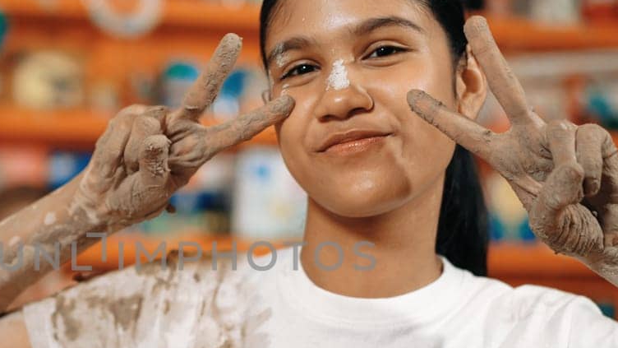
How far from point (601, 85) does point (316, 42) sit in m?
3.16

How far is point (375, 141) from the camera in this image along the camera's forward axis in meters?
0.87

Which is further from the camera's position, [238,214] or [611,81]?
[611,81]

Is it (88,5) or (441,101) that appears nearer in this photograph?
(441,101)

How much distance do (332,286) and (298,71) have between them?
0.69ft

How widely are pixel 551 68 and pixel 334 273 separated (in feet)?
9.45

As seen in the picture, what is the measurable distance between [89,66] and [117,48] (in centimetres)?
12

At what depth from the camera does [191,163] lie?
2.83 feet

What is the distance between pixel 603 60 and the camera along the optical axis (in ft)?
12.2

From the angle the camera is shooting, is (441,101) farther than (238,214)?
No

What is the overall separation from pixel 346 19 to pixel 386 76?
6 centimetres

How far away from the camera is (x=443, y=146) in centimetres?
90

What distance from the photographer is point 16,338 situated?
0.91 meters

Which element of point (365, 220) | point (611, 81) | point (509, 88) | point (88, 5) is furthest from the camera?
point (611, 81)

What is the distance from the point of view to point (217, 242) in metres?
3.11

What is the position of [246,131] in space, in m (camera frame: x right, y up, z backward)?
(-0.06, 0.04, -0.85)

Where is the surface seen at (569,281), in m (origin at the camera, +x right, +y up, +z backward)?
(0.97, -0.41, -3.73)

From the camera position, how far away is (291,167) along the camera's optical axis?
0.91 metres

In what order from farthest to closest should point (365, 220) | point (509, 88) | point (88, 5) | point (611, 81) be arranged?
point (611, 81) → point (88, 5) → point (365, 220) → point (509, 88)

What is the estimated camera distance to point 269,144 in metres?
3.33

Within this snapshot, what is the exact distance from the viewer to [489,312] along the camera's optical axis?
35.8 inches

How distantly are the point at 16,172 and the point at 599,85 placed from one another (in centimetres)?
221

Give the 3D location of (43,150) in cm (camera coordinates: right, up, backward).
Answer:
(-92, 8, -326)
